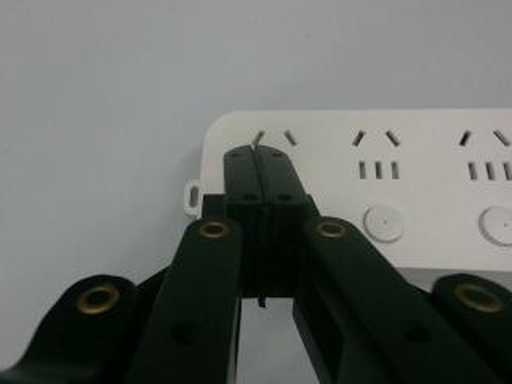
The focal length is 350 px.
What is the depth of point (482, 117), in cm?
14.2
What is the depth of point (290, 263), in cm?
8.5
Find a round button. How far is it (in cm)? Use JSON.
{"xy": [383, 220], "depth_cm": 13.2}
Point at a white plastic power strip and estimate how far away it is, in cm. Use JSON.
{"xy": [444, 180], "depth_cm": 13.6}
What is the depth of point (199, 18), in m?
0.22
